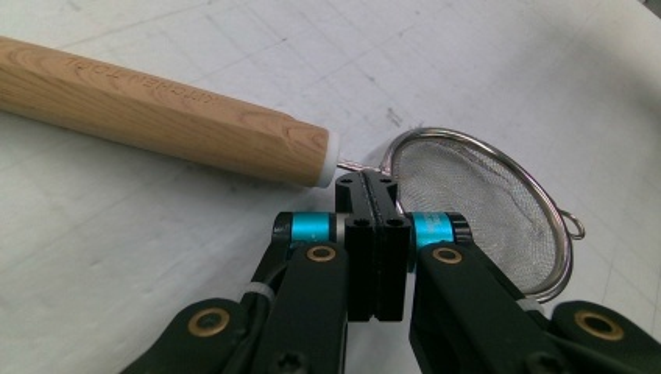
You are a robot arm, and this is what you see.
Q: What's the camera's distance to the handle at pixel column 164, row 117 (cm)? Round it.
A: around 9 centimeters
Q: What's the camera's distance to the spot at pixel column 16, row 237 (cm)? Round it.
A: around 8 centimeters
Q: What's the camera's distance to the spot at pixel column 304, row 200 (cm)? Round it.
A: around 11 centimeters
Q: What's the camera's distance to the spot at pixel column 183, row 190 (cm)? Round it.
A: around 10 centimeters
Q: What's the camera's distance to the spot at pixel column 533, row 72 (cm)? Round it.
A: around 20 centimeters
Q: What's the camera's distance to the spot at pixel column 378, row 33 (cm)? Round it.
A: around 17 centimeters
